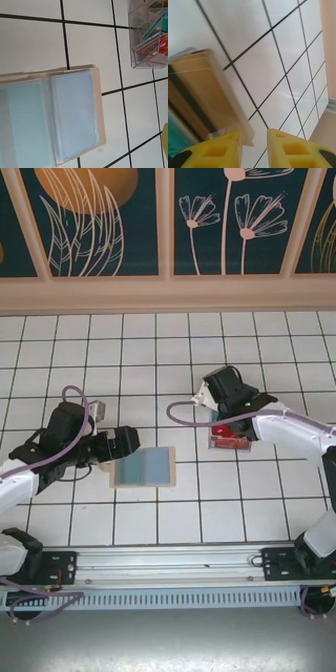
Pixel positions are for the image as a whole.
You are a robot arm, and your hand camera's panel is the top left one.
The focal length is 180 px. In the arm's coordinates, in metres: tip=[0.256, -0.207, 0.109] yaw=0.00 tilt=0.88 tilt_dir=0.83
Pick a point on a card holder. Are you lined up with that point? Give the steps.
Card holder: at (38, 123)
Where the gripper would land if it went straight down: (13, 113)
Error right in the image ≈ 0.027 m
Error up in the image ≈ -0.012 m
Image right, in the arm's axes = (cos(yaw), sin(yaw)) = (cos(0.00), sin(0.00)) = (1.000, 0.000)
Image up, in the arm's axes = (-sin(yaw), cos(yaw)) = (0.000, 1.000)
Move = error right * image right + error up * image up = 0.027 * (1.000, 0.000) + (-0.012) * (0.000, 1.000) = (0.027, -0.012) m
Target = tip + move = (0.256, -0.207) + (0.027, -0.012) = (0.283, -0.219) m
Distance to move = sqrt(0.027^2 + (-0.012)^2) = 0.030 m
Lined up (within 0.02 m)? 0.030 >= 0.02, so no
